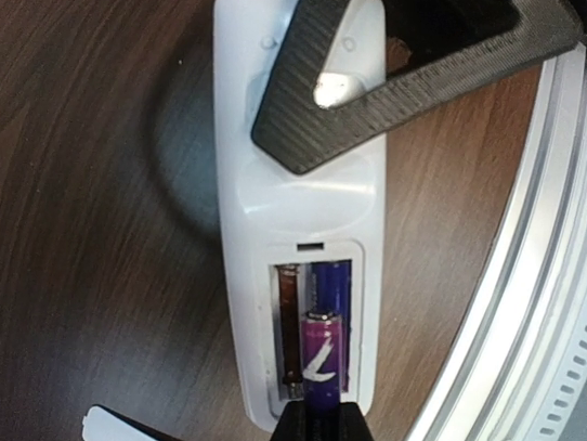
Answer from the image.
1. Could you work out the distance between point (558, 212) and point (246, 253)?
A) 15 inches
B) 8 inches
B
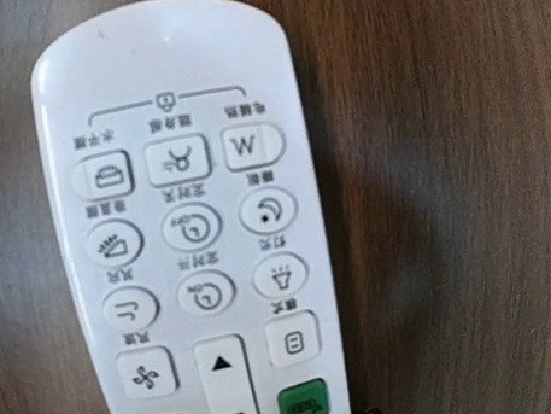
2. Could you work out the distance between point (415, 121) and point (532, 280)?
2 inches
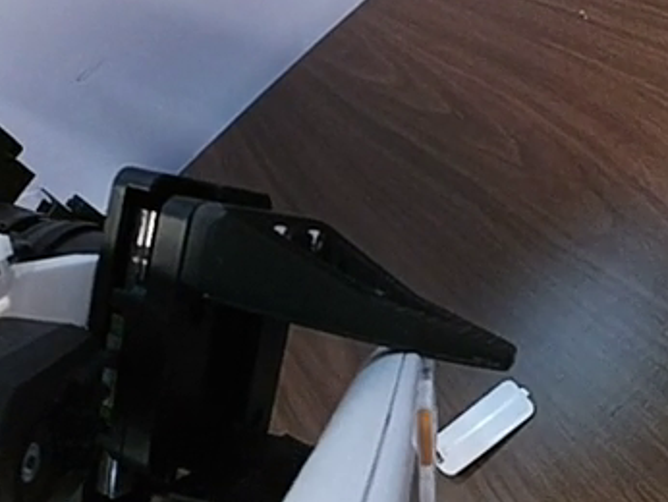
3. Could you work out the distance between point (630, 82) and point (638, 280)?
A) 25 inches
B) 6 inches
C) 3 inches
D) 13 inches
B
